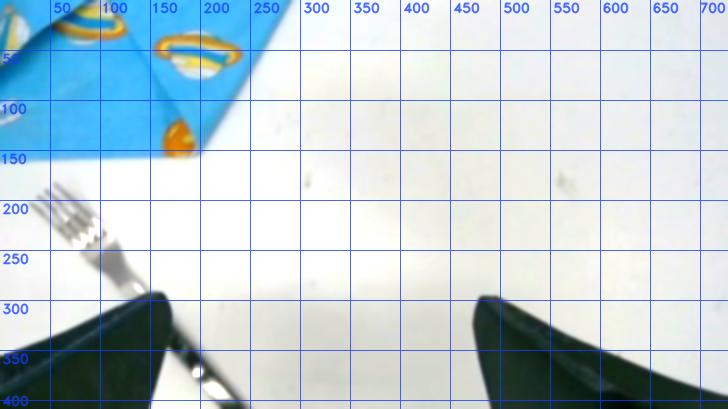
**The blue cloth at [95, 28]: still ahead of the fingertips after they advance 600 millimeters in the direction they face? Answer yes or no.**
No.

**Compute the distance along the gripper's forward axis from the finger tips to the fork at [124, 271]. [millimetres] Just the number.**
129

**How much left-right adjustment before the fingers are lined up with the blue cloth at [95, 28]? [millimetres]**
left: 171

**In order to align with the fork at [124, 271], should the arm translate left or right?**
left

